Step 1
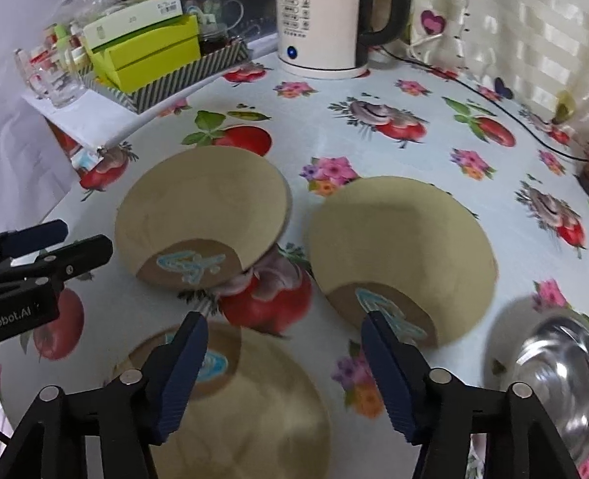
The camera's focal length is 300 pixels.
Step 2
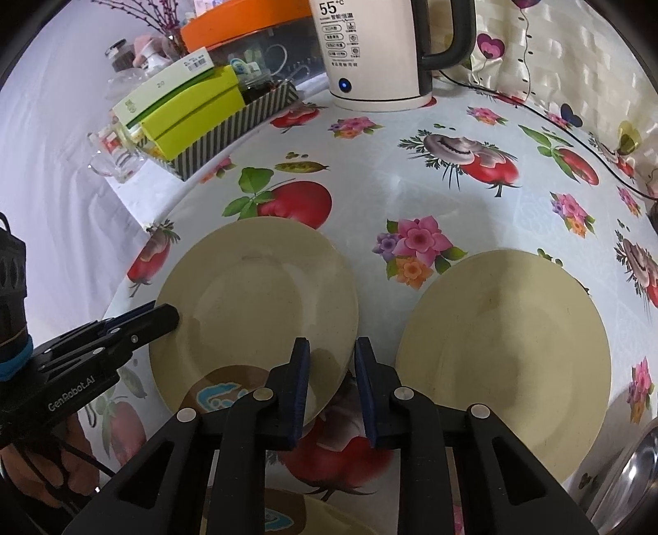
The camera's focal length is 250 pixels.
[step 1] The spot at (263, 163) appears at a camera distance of 25.5 centimeters.
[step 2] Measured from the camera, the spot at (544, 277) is 11.4 centimeters away.
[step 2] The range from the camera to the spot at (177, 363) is 14.1 centimeters.
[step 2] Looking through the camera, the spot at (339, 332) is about 12.5 centimeters away.
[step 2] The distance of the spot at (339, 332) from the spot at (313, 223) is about 9.4 centimeters.
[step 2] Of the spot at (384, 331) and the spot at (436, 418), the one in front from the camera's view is the spot at (436, 418).
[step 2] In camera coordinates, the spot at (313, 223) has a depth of 18.6 centimeters.
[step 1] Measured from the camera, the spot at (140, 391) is 6.8 centimeters away.
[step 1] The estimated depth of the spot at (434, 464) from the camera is 4.6 centimeters.
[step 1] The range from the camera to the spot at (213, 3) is 40.8 centimeters.
